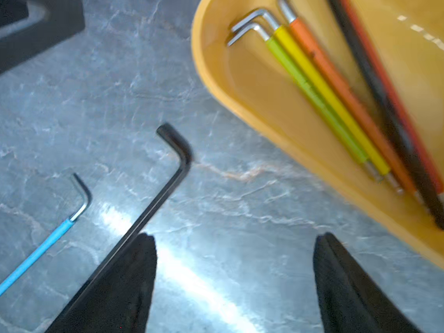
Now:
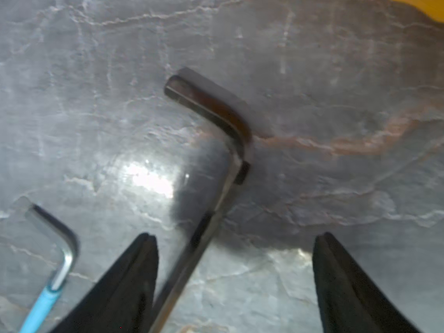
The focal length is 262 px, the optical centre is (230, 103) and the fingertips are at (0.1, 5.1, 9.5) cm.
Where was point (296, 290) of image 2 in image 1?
[195, 247]
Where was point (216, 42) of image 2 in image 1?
[184, 115]
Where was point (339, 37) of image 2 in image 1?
[236, 126]
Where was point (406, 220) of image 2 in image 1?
[253, 218]
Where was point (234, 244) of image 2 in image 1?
[170, 214]
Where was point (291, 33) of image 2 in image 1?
[217, 119]
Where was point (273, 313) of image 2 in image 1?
[183, 258]
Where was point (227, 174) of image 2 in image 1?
[175, 176]
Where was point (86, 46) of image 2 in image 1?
[126, 103]
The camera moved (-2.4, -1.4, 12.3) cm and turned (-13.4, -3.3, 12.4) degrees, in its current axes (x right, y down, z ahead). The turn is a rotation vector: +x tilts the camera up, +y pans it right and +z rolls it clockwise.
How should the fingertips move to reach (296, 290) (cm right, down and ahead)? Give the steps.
In image 1: (195, 247)
Lens distortion: small
With the camera's turn undone = (195, 247) rotated by (13.4, 3.3, -12.4) degrees = (235, 177)
Disparity in y = 177 − 290 = -113 px
Pixels from centre = 177 − 103 = 74 px
Depth = (focal length × move down − pixels from centre × move ahead) ÷ disparity = (262 × (-1.4) − 74 × 12.3) ÷ (-113) = (-366.8 − 910.2) ÷ (-113) = -1277 ÷ (-113) = 11.3 cm
Right of the camera ≈ 2.8 cm
Down from the camera ≈ 7.6 cm
Offset = (right, down, depth) − fingertips = (2.8, 7.6, 11.3) − (0.1, 5.1, 9.5) = (2.7, 2.5, 1.8) cm
Between the fingers? no
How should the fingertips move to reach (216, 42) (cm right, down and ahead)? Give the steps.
In image 1: (184, 115)
Lens distortion: small
With the camera's turn undone = (184, 115) rotated by (13.4, 3.3, -12.4) degrees = (196, 62)
Disparity in x = 196 − 216 = -20 px
Pixels from centre = 196 − 230 = -34 px
Depth = (focal length × move right − pixels from centre × move ahead) ÷ disparity = (262 × (-2.4) − (-34) × 12.3) ÷ (-20) = (-628.8 − (-418.2)) ÷ (-20) = -210.6 ÷ (-20) = 10.5 cm
Right of the camera ≈ -0.6 cm
Down from the camera ≈ -2.3 cm
Offset = (right, down, depth) − fingertips = (-0.6, -2.3, 10.5) − (0.1, 5.1, 9.5) = (-0.7, -7.4, 1.0) cm
Between the fingers? no
